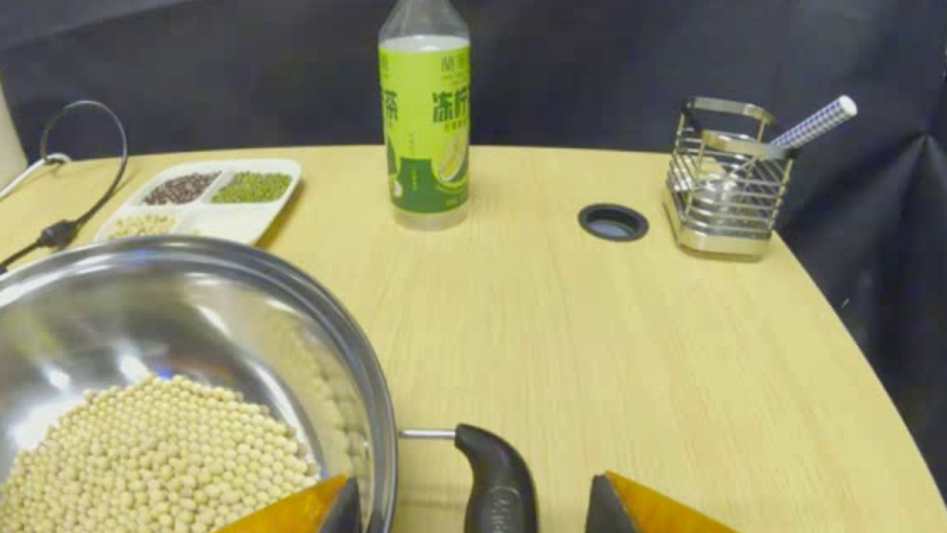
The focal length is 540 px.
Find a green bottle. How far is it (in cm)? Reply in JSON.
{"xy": [425, 85], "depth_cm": 33.1}
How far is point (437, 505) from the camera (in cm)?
21.6
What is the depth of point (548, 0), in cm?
54.7
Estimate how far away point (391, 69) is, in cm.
33.1
